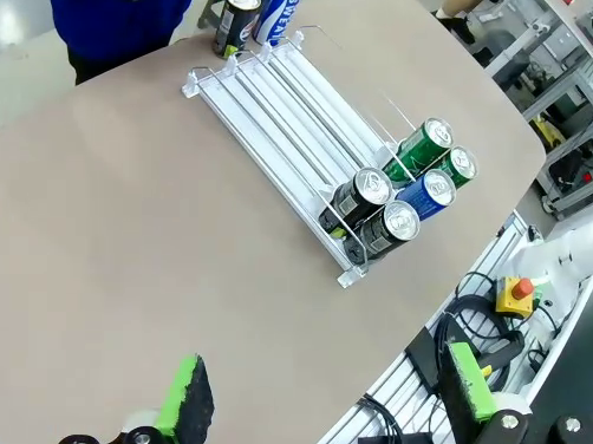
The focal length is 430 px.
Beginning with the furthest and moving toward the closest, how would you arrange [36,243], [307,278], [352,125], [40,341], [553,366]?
[553,366] → [352,125] → [307,278] → [36,243] → [40,341]

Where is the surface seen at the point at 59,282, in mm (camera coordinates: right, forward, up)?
(-282, 453, -70)

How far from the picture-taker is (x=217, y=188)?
0.574 m

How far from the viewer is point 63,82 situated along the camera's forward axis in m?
1.465

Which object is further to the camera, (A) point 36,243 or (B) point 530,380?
(B) point 530,380

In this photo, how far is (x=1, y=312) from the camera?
0.413 meters

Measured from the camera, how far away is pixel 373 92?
761mm

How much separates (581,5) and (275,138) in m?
2.147

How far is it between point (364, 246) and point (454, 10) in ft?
7.487

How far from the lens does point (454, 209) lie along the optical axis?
0.724 m

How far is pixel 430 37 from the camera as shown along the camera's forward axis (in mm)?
923

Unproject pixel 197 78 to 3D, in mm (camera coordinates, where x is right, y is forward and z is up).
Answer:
(-150, 622, 221)

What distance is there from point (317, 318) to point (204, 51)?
1.489ft

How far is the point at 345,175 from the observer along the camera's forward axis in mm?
651

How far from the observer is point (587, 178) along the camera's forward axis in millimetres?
2038

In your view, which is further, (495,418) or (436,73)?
(436,73)

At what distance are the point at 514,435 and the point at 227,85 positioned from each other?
634mm

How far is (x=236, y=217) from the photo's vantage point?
569mm

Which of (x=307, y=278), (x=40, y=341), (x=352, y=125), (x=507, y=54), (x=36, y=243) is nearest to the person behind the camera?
(x=40, y=341)

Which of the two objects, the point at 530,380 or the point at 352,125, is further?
the point at 530,380

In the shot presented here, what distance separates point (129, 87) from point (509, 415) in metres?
0.626

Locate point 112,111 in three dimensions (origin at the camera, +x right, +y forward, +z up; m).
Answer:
(-0.260, 0.558, 0.159)

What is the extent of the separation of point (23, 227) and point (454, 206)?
677 mm
